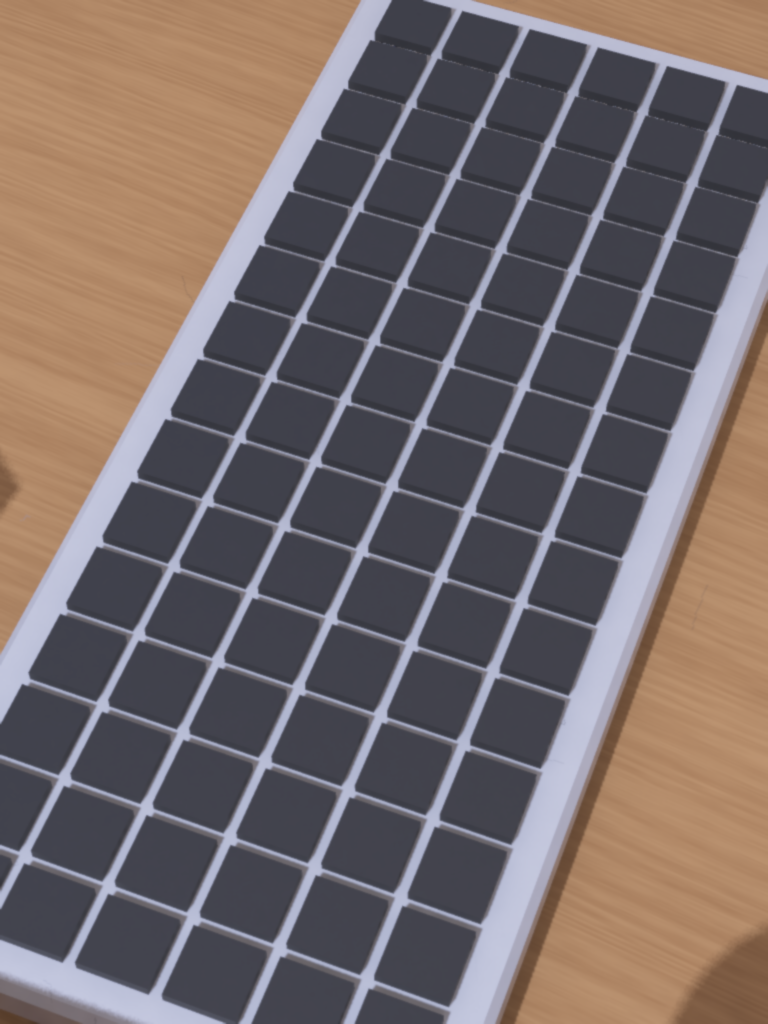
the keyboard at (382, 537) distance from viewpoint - 20.1 inches
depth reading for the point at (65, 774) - 18.9 inches
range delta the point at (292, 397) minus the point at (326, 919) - 2.9 inches
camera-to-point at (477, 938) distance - 18.1 inches
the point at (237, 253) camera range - 22.1 inches
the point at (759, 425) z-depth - 21.6 inches
